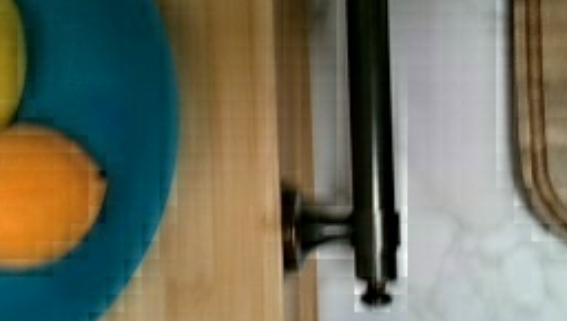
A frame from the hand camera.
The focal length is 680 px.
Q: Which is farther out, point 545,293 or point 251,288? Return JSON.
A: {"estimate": "point 545,293"}
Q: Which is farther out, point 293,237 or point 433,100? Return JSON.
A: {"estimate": "point 433,100"}
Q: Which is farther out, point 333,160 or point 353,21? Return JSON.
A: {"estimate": "point 333,160"}
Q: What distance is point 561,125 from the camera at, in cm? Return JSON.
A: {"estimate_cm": 38.5}
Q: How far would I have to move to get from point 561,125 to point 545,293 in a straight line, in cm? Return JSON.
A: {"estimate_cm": 10.1}
